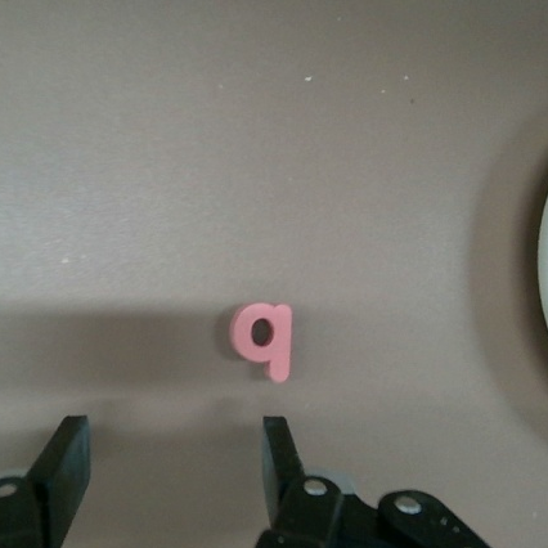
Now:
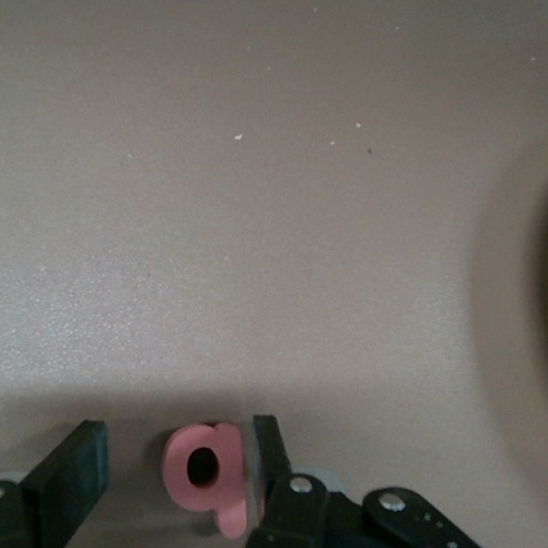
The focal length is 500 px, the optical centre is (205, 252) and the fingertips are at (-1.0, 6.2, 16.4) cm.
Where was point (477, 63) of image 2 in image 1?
[514, 30]
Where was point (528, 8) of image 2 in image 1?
out of view
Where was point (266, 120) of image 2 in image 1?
[331, 66]
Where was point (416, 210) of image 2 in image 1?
[442, 154]
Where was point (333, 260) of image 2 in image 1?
[371, 189]
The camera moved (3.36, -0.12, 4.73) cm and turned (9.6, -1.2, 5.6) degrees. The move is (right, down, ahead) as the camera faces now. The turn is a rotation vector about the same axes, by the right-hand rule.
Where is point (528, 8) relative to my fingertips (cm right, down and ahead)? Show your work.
Same point in image 1: out of view, so can't triangulate
Depth by eye ~ 24.0 cm
Right of the camera ~ 15.6 cm
Down from the camera ~ -11.9 cm
Offset = (right, down, depth) - fingertips = (15.6, -11.9, 24.0) - (-1.0, 6.2, 16.4) = (16.6, -18.1, 7.6) cm
If I closed now, would that point be between the fingertips? no
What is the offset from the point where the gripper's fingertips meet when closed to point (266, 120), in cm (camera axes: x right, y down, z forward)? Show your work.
Same point in image 1: (331, 66)
Lens distortion: small
Without the rotation = (331, 66) rotated by (-9.6, 1.2, -5.6) degrees = (322, 145)
Shift in x = 322 - 266 = 56 px
Pixels from centre = 322 - 205 = 117 px
Depth = (focal length * move right - pixels from centre * move ahead) / shift = (500 * 3.36 - 117 * 4.73) / 56 = (1680 - 553.41) / 56 = 1126.59 / 56 = 20.1 cm
Right of the camera = (x - centre x) * depth / focal length = (266 - 205) * 20.1 / 500 = 2.5 cm
Down from the camera = (y - centre y) * depth / focal length = (120 - 252) * 20.1 / 500 = -5.3 cm
Offset = (right, down, depth) - fingertips = (2.5, -5.3, 20.1) - (-1.0, 6.2, 16.4) = (3.5, -11.5, 3.7) cm
If I closed now, would that point be between the fingertips? no
